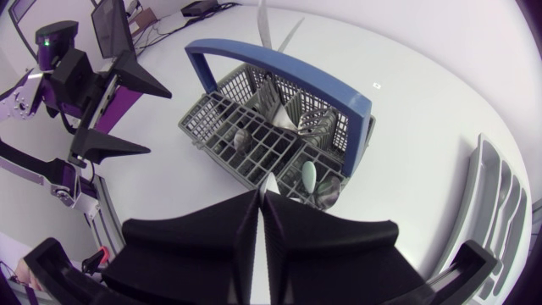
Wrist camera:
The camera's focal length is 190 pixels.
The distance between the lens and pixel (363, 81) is 0.38 m.
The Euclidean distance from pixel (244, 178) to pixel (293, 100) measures 0.12 m.
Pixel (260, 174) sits 0.21 m from the camera.
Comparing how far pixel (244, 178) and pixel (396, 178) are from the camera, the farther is pixel (396, 178).
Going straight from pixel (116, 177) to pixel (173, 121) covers 0.22 m.
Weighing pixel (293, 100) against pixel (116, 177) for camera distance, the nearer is pixel (293, 100).
